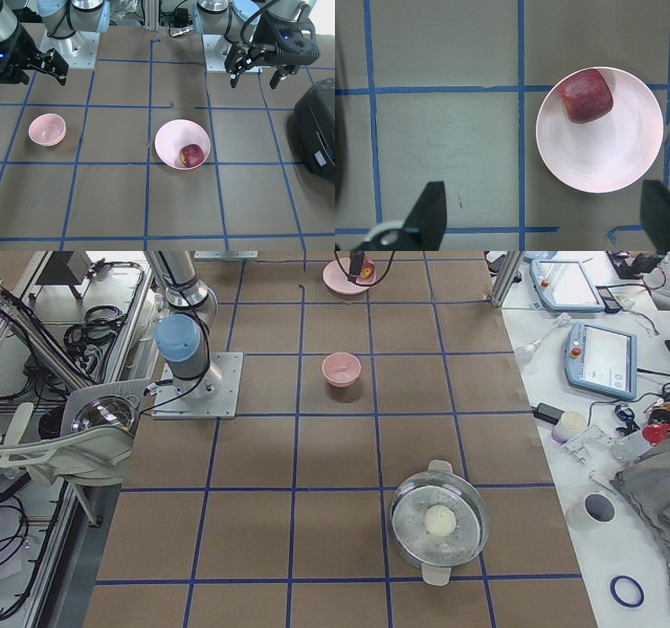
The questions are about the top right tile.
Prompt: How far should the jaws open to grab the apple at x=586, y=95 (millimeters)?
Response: 68 millimeters

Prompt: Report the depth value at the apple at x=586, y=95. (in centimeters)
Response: 44.5 centimeters

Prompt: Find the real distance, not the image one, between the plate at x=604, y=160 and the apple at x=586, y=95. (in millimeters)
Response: 139 millimeters

